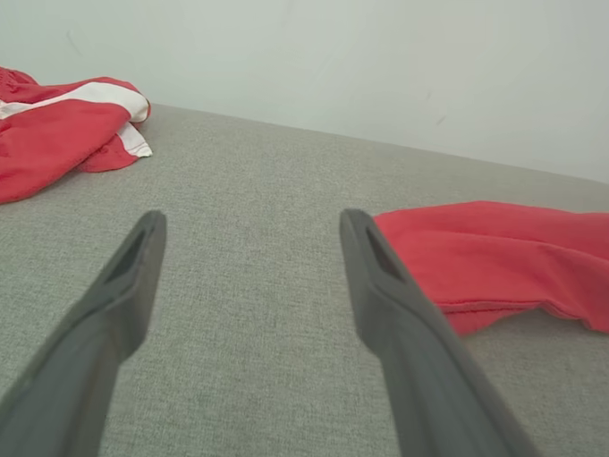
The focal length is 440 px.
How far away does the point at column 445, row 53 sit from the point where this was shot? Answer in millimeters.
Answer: Depth: 665 mm.
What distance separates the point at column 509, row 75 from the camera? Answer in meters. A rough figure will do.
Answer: Close to 0.69 m.
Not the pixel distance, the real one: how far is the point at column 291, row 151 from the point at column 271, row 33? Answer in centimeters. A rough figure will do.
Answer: About 29 cm.
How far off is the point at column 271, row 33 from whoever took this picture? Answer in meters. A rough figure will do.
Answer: The point at column 271, row 33 sits about 0.64 m away.
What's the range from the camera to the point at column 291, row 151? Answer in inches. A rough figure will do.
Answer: It's about 17 in away.
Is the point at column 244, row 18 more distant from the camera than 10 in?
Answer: Yes.
